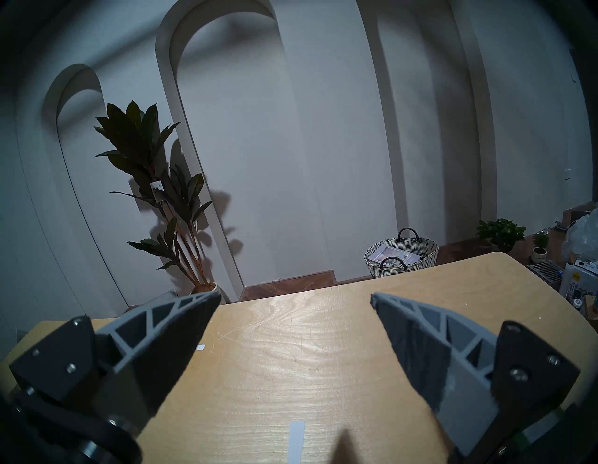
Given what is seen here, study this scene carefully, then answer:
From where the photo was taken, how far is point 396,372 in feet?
0.72

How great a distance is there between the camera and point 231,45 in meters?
1.38

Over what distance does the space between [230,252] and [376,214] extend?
1.19m

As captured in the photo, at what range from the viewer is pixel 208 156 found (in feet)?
5.39

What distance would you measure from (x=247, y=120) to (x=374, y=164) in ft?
3.04

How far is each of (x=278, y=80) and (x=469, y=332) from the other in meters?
1.76

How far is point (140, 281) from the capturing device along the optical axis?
2.02 m

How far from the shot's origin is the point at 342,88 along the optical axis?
1.30m

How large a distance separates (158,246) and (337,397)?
150.1cm

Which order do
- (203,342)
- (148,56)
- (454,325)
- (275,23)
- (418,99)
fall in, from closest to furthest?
(454,325), (203,342), (148,56), (275,23), (418,99)

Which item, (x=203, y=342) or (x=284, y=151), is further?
(x=284, y=151)

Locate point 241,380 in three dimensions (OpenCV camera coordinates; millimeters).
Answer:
(-65, 179, 256)

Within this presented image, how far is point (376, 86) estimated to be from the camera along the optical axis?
50.79 inches

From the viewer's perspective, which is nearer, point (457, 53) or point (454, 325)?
point (454, 325)

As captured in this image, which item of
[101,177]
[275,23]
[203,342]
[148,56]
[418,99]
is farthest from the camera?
[101,177]

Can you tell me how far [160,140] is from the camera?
1.27 metres

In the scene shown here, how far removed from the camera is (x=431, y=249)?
1.23m

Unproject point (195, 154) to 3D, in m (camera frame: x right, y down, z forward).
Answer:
(-0.731, -0.562, 1.600)

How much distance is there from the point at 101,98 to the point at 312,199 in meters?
1.88

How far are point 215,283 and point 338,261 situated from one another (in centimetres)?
95.1

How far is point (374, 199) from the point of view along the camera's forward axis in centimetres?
153.6

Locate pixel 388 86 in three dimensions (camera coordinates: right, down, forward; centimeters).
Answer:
(64.2, -100.9, 145.7)

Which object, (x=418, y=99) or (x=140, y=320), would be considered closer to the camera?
(x=140, y=320)
